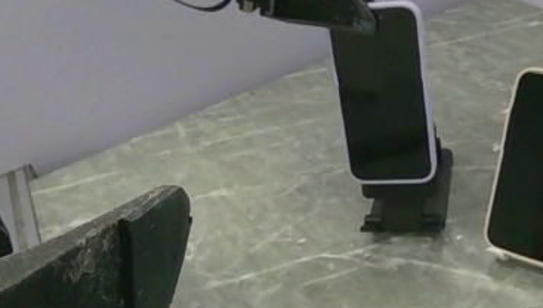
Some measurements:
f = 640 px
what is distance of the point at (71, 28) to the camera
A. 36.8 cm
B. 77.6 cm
B
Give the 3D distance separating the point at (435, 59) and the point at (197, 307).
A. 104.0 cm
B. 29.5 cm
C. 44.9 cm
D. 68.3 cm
C
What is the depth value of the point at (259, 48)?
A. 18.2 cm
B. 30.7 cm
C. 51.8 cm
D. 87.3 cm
D
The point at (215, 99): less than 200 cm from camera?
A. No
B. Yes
B
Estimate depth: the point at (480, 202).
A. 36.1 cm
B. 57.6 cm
B
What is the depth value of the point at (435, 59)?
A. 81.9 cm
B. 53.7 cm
A
